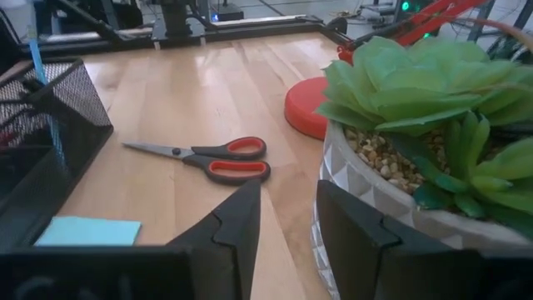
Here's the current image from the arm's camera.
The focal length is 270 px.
quick one: in the image, would the organizer near <56, 127> go down or up to get to the plant near <485, 187>? Return JSON.
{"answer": "down"}
In the camera view, which horizontal direction from the gripper is the scissors near <219, 157> in? Return JSON.
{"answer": "left"}
In this frame, does nudging the gripper right put more distance between it and the plant near <485, 187>? Return JSON.
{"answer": false}
Which way do you shift the gripper sideways to widen the gap between it and the organizer near <56, 127>? Return JSON.
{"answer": "right"}
which direction in depth does the organizer near <56, 127> travel to get to the plant near <485, 187>: farther from the camera or closer to it? Return JSON.
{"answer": "closer"}
